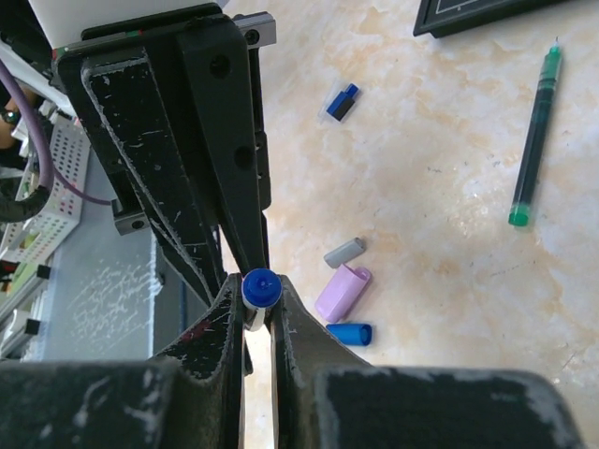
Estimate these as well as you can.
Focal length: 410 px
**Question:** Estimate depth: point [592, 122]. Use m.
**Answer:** About 0.236 m

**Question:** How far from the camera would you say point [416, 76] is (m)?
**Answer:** About 0.335 m

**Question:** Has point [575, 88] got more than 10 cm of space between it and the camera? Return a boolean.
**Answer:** True

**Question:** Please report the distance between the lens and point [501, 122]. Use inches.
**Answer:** About 10.7 in

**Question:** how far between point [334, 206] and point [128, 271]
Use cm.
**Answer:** About 35.0 cm

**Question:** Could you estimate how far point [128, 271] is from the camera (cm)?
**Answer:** About 55.3 cm

